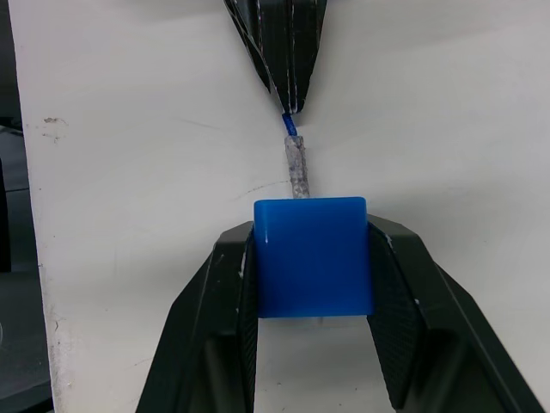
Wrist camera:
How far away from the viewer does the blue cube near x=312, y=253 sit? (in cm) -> 8.1 cm
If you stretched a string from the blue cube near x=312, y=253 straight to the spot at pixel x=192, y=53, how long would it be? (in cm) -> 8.2 cm
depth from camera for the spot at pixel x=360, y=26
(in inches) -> 4.7 in
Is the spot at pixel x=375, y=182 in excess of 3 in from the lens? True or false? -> true
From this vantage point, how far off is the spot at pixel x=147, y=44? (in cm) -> 11.6 cm
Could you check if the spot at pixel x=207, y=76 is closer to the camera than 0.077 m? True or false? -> false
